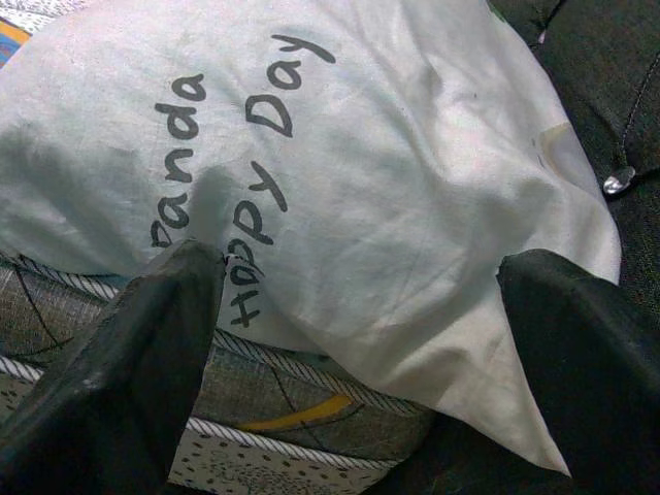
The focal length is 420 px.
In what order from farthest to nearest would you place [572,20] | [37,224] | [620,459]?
[572,20] > [37,224] > [620,459]

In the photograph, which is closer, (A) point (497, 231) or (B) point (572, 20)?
(A) point (497, 231)

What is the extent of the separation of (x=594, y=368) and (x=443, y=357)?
13.0 cm

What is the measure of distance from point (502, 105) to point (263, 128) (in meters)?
0.12

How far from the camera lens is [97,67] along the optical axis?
17.8cm

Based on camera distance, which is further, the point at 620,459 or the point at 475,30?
the point at 475,30

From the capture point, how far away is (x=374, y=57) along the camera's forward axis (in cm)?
19.2

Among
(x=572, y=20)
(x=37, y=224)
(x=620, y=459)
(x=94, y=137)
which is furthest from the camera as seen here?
(x=572, y=20)

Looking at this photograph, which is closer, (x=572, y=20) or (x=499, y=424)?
(x=499, y=424)

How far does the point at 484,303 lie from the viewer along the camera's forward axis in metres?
0.18

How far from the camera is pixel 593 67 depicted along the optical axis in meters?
0.30

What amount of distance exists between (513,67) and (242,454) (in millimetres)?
307

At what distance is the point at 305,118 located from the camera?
0.578 feet

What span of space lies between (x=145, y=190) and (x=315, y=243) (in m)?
0.07

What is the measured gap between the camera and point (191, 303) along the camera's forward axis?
7.9 centimetres

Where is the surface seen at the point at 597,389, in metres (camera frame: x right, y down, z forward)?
(0.043, 0.023, 0.068)

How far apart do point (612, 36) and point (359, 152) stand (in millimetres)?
259

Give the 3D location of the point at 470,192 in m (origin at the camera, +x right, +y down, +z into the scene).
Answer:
(0.058, -0.021, 0.173)

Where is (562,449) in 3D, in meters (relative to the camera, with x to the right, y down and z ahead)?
(0.043, 0.038, 0.078)

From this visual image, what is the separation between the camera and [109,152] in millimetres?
173

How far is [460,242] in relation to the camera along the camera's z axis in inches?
6.95

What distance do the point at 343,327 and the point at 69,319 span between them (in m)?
0.15

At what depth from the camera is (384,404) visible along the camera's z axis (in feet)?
0.83
